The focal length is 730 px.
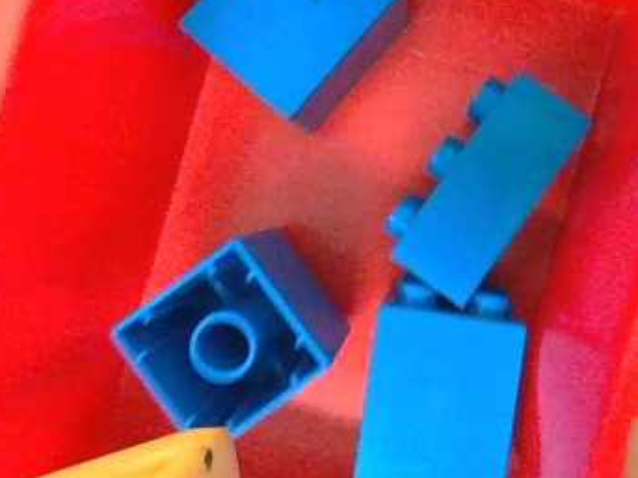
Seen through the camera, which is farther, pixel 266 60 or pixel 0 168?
pixel 266 60

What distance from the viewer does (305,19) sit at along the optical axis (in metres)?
0.153

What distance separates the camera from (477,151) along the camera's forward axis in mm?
149

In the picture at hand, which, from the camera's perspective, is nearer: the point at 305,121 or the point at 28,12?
the point at 28,12

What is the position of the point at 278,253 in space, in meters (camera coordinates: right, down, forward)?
(-0.009, 0.003, 0.168)

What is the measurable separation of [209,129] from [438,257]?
2.89 inches

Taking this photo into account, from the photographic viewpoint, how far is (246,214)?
0.626 feet

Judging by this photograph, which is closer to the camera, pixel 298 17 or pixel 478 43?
pixel 298 17

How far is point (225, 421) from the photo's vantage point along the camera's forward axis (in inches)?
6.07

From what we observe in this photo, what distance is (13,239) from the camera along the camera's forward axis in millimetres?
134

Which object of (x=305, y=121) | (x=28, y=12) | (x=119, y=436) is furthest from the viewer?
(x=119, y=436)

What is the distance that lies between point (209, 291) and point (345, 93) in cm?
5.8

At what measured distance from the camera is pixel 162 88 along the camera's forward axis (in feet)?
0.560

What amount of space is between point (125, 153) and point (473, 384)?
0.292ft

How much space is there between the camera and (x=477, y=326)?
0.150 m

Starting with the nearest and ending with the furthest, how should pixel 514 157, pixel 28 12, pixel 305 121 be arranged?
1. pixel 28 12
2. pixel 514 157
3. pixel 305 121

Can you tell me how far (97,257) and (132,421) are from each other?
54 mm

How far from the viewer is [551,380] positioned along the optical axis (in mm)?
145

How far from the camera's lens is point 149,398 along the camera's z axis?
0.197 metres

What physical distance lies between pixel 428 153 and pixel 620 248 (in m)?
0.071

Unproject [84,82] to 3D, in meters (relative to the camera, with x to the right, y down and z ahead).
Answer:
(-0.043, -0.029, 0.139)

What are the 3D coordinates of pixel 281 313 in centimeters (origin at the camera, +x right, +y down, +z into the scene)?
(-0.7, 1.6, 15.9)
